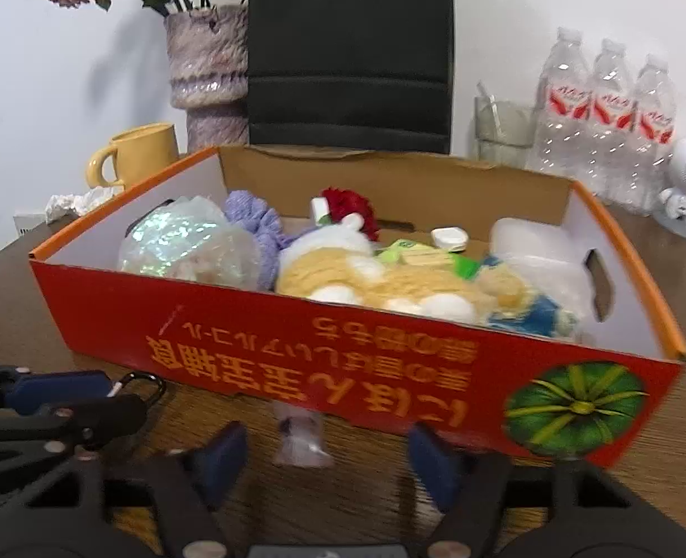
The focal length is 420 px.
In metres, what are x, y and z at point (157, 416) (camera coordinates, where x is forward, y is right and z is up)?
(0.186, -0.094, -0.068)

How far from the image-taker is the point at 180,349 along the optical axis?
18.6cm

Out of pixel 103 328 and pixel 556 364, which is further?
pixel 103 328

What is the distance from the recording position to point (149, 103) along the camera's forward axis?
0.683 metres

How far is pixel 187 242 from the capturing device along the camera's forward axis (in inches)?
6.78

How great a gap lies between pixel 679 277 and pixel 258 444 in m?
0.422

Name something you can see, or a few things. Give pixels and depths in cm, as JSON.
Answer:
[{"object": "shiny plastic bag", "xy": [183, 247], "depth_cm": 17.1}, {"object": "yellow plush toy", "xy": [384, 281], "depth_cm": 18.8}, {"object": "small pale packet", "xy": [300, 435], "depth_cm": 16.9}]

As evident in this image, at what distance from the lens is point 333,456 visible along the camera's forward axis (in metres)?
0.170

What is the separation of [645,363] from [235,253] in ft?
0.576

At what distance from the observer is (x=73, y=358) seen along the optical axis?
224 millimetres

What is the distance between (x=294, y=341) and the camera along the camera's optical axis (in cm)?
16.0

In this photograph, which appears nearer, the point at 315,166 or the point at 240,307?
the point at 240,307

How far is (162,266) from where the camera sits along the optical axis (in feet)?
0.549

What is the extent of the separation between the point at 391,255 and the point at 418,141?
246mm

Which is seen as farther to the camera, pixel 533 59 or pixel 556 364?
pixel 533 59

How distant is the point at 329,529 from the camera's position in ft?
0.460

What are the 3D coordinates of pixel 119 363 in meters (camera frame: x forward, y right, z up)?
(0.214, -0.131, -0.046)

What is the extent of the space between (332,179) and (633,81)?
43.2cm
